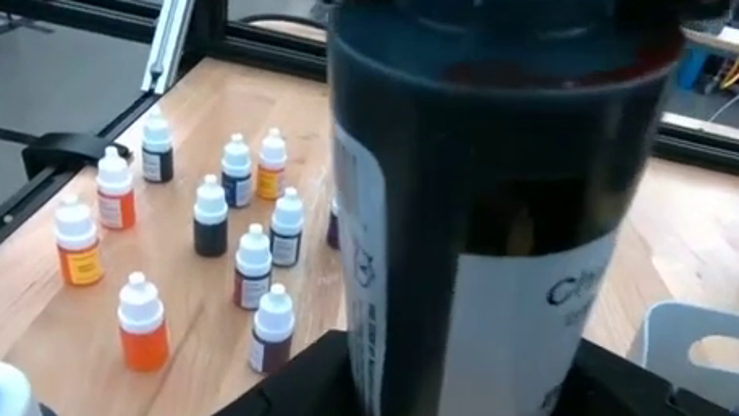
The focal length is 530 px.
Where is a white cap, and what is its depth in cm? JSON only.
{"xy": [139, 311], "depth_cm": 21.8}
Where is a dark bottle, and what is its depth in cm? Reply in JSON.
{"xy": [498, 88], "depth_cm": 4.7}
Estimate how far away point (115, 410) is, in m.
0.22
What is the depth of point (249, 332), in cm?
26.7
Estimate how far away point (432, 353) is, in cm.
6.9
